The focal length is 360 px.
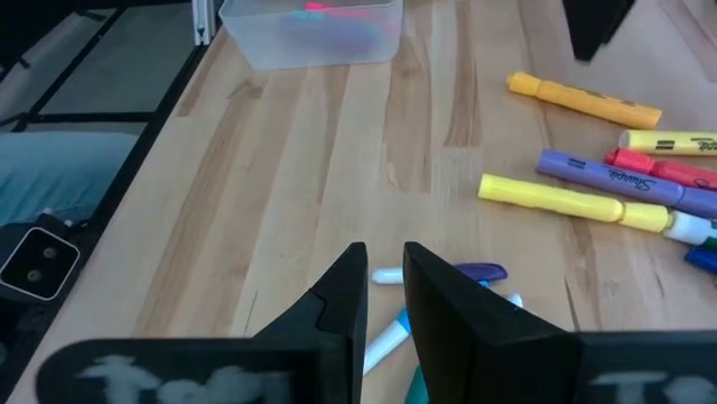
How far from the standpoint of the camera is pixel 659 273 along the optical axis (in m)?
0.23

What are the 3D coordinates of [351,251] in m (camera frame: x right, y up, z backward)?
(-0.001, -0.013, -0.098)

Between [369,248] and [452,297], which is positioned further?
[369,248]

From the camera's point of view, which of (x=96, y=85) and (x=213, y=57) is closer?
(x=213, y=57)

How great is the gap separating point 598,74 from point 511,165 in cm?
14.4

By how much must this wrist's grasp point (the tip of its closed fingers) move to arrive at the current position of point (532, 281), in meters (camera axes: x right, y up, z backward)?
(0.106, -0.034, -0.131)

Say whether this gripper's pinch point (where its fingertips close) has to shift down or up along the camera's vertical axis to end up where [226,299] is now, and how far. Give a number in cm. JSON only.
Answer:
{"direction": "down", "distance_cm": 5.1}

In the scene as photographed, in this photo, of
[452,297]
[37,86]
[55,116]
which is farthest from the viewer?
[37,86]

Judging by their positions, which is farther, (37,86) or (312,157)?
(37,86)

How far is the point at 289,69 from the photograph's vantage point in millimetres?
405

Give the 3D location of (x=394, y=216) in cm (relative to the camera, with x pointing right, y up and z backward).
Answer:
(3.0, -1.1, -28.2)

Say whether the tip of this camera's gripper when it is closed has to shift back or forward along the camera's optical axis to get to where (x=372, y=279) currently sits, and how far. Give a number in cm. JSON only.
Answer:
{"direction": "forward", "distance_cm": 14.2}

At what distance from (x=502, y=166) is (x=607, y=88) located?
13.7 cm

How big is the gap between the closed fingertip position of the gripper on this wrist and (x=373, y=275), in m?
0.14

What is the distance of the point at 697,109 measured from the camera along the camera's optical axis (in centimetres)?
30.2

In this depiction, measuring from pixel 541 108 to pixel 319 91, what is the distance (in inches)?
8.34

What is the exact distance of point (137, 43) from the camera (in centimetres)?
204.9

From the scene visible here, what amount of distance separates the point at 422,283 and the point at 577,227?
0.22 m

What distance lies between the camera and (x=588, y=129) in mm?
305

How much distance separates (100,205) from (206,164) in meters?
0.10

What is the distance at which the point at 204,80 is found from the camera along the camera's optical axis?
0.41m

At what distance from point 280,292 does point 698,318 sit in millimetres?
260

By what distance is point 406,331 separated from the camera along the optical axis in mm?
224

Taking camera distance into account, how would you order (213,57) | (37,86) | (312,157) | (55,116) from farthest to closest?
(37,86) → (55,116) → (213,57) → (312,157)

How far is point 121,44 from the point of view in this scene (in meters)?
2.06

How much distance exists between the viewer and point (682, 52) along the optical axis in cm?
34.2

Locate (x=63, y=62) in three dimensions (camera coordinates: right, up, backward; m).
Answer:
(-1.640, 0.781, -2.032)
